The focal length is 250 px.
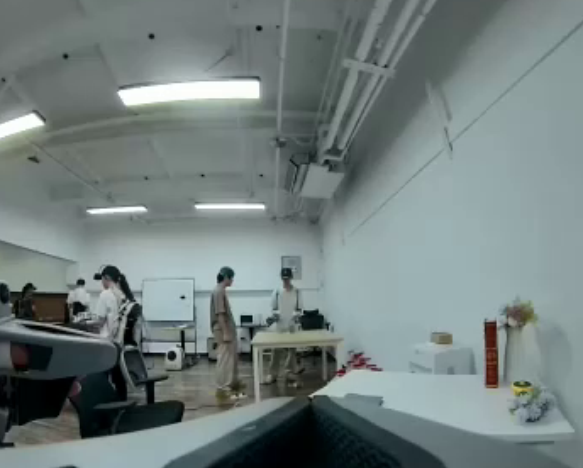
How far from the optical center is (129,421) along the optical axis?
1224 millimetres

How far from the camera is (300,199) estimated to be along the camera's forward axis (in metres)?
5.061

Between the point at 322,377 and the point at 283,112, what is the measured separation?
3.742 m

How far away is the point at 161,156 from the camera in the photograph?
156.14 inches

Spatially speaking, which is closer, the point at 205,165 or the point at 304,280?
the point at 205,165

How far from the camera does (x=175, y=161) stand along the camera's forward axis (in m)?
4.159

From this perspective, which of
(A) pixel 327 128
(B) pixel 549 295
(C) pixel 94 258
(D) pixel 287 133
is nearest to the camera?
(B) pixel 549 295

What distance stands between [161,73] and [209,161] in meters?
1.762

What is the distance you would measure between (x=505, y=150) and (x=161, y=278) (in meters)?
5.999

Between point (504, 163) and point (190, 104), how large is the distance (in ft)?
10.883

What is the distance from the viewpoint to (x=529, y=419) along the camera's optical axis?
16.76 inches

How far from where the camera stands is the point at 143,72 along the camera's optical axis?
2.526 m

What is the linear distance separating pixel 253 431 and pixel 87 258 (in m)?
7.104

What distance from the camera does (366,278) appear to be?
3.049 metres

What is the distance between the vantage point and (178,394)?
283.6 cm

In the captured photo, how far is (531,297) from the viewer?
887mm

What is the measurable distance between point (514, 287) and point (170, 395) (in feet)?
12.140

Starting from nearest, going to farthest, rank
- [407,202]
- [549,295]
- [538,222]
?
1. [549,295]
2. [538,222]
3. [407,202]

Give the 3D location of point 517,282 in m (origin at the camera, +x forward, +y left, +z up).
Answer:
(0.977, -1.109, -0.207)

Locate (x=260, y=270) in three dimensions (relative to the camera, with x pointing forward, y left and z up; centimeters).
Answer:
(561.2, 69.9, -79.5)

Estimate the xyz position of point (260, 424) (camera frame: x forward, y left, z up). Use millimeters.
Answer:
(75, 12, -66)

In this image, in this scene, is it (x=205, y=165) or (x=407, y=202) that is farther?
(x=205, y=165)

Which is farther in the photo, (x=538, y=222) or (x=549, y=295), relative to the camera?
(x=538, y=222)
